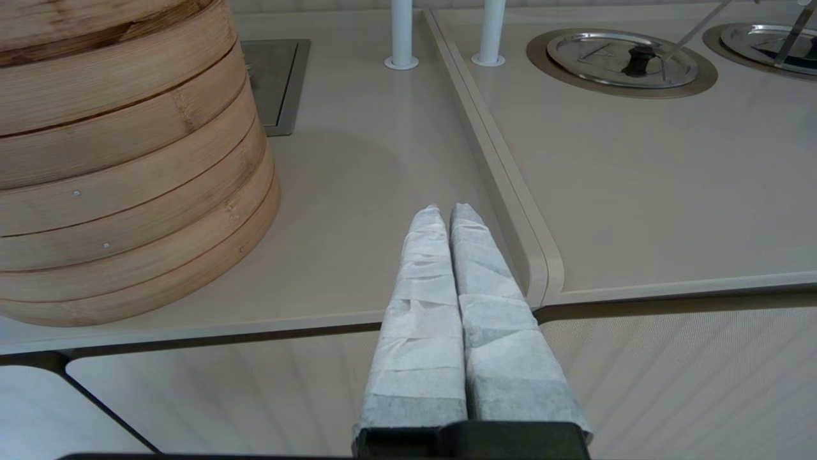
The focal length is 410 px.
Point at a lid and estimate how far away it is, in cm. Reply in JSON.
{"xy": [614, 58], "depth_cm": 54.2}
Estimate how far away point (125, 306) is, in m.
0.272
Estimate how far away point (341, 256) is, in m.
0.328
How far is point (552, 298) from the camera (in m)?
0.267
